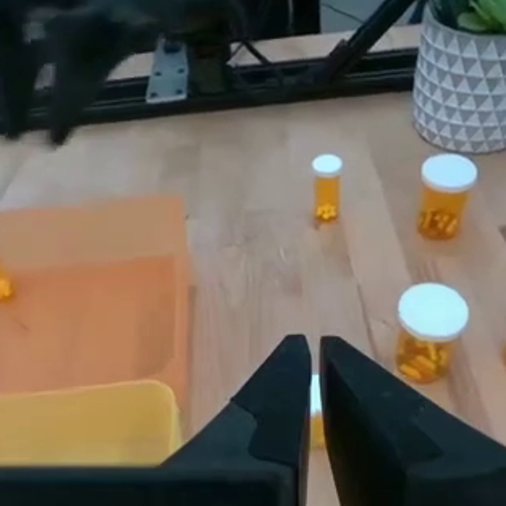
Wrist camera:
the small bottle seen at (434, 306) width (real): 3.7 cm.
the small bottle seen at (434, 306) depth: 34.5 cm.
